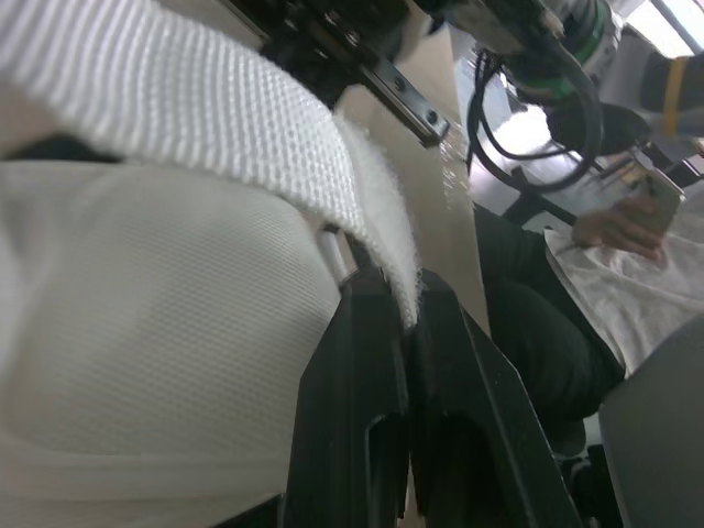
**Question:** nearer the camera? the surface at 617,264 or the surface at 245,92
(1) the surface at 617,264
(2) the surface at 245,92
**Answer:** 2

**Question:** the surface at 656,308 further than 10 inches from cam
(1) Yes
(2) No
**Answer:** 1

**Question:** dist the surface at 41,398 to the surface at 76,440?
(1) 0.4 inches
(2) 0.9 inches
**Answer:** 1

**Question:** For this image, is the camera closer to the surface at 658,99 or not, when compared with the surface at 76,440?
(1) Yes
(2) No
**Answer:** 2

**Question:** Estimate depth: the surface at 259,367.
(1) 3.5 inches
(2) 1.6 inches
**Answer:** 1

